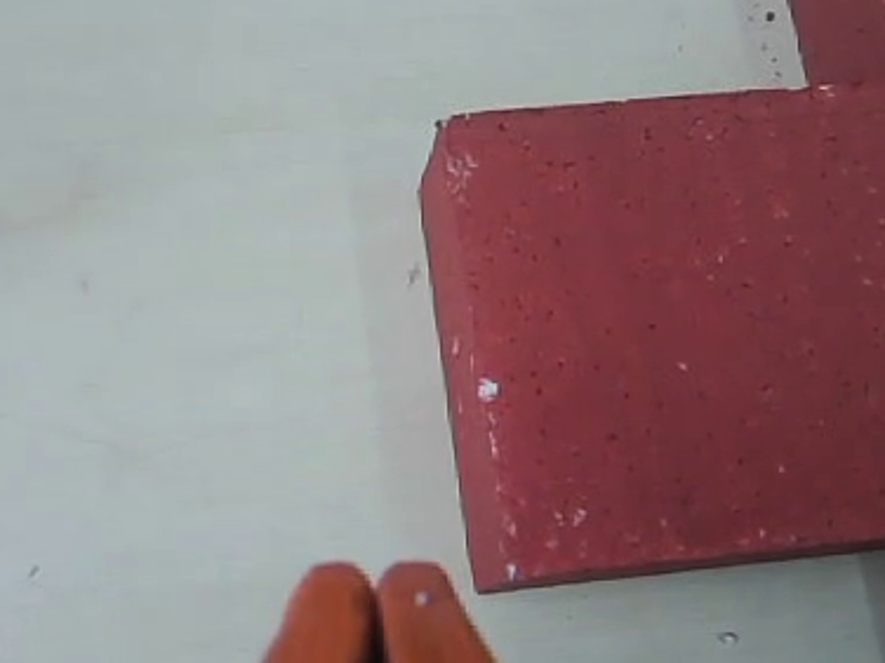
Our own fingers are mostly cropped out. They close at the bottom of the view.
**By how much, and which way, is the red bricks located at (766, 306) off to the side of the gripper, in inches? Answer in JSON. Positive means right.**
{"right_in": 3.9}

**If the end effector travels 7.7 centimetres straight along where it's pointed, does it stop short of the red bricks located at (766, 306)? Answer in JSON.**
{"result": true}

